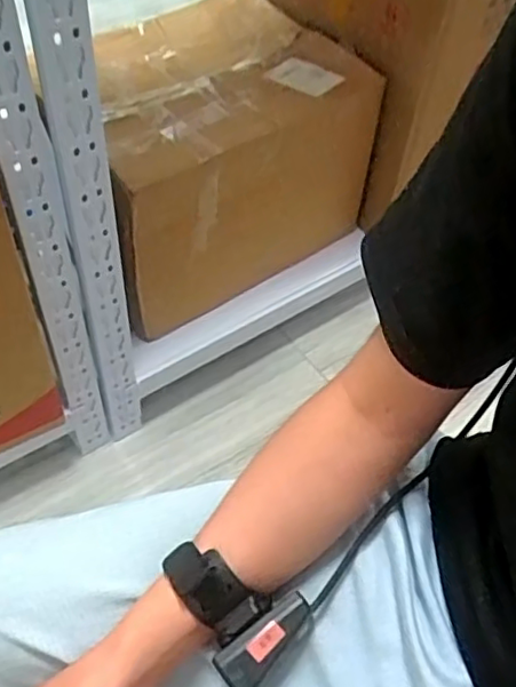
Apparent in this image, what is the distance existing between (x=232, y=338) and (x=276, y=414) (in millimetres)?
159

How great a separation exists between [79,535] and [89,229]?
429 millimetres

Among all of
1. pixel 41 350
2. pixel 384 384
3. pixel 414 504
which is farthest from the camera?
pixel 41 350

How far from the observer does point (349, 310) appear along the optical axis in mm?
1368

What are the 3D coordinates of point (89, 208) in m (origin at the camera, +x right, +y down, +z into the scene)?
(-0.190, -0.152, 0.793)

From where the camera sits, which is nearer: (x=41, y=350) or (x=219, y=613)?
(x=219, y=613)

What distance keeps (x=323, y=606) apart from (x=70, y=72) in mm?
534

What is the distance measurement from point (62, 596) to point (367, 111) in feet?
2.878

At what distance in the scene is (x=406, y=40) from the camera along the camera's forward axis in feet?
3.339

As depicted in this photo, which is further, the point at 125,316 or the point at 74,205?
the point at 125,316

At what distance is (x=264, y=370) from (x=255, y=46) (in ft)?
1.806

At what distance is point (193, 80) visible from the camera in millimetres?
1061

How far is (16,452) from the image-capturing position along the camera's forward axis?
3.471 feet

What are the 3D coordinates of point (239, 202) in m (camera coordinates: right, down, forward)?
(-0.027, -0.209, 1.048)

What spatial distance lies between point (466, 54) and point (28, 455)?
0.901 m

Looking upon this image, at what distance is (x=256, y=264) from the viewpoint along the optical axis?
3.995 ft

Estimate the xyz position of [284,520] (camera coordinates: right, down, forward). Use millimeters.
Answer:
(17, 112, 438)

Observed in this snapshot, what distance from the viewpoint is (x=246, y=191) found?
3.411ft

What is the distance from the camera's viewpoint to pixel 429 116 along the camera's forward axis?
42.52 inches

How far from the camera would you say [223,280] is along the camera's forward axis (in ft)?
3.886

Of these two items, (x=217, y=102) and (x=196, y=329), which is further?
(x=196, y=329)

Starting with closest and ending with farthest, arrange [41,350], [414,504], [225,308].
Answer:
[414,504] → [41,350] → [225,308]

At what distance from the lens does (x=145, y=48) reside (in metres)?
1.076
